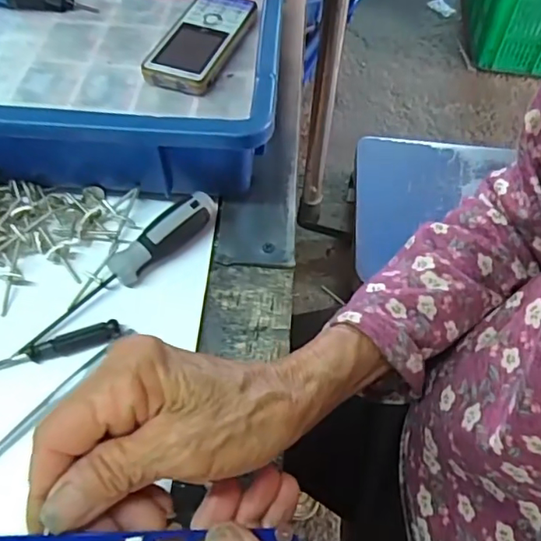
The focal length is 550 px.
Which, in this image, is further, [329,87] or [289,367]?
[329,87]

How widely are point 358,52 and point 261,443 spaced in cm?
168.6

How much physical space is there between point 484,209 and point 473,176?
3.091 feet

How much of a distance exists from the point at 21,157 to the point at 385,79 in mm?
1462

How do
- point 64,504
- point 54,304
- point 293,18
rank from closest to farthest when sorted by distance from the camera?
point 64,504 → point 54,304 → point 293,18

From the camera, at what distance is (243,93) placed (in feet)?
1.456

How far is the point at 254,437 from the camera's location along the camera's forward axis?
209mm

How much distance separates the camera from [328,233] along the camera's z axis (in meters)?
1.179

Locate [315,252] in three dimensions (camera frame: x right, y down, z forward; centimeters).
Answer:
(10.4, -4.1, 123.4)

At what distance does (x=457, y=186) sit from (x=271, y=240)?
901mm

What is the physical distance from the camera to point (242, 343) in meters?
0.327

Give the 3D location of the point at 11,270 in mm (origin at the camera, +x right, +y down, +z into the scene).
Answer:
(-162, 0, 351)

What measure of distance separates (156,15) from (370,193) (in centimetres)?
72.8

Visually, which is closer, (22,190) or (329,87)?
(22,190)

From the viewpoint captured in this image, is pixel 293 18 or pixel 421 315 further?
pixel 293 18

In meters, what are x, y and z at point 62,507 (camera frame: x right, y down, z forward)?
(-0.072, 0.082, 0.197)

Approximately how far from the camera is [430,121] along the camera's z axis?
1.500 metres

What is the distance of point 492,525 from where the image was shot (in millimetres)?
254

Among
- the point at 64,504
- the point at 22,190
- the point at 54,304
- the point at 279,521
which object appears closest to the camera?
the point at 64,504

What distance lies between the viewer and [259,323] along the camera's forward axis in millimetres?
334

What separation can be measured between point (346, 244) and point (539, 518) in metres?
0.987

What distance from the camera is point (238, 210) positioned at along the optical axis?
380 mm

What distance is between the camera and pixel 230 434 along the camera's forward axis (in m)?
0.203
